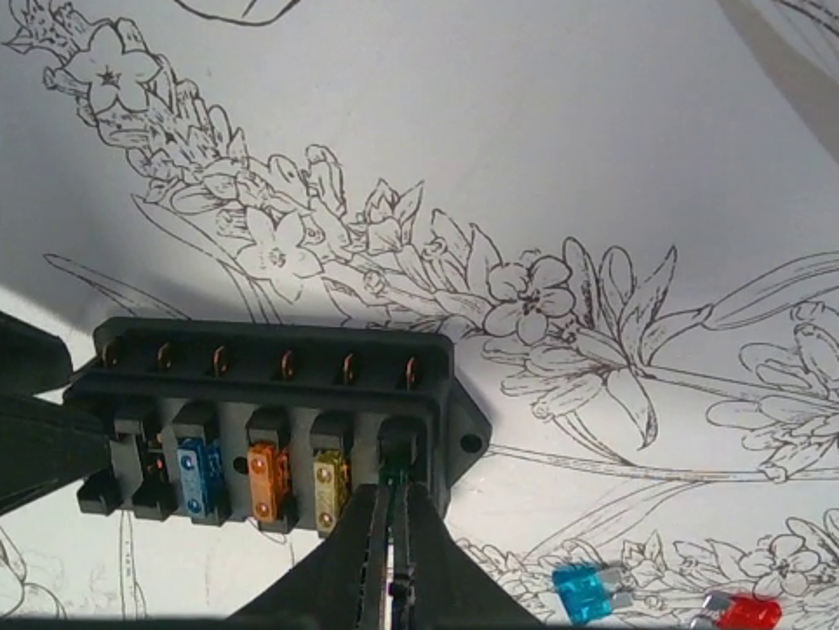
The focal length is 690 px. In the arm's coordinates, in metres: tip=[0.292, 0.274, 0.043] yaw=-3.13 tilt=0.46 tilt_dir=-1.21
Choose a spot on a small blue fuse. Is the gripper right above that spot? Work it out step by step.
Small blue fuse: pixel (589, 590)
Spot straight below the gripper: (384, 469)
Offset right in the picture ~ 0.053 m
Offset up in the picture ~ -0.049 m
Picture right, in the arm's axes = (cos(yaw), sin(yaw)) = (cos(-3.13), sin(-3.13)) = (-1.000, -0.012)
Picture up, in the arm's axes = (-sin(yaw), cos(yaw)) = (0.012, -1.000)
Move = offset right * picture right + offset up * picture up = 0.053 * (-1.000, -0.012) + (-0.049) * (0.012, -1.000) = (-0.054, 0.048) m
Target = tip + move = (0.292, 0.274) + (-0.054, 0.048) = (0.238, 0.322) m
Length of the move = sqrt((-0.054)**2 + 0.048**2) = 0.072 m
Lined up (within 0.02 m)? 0.072 >= 0.02, so no
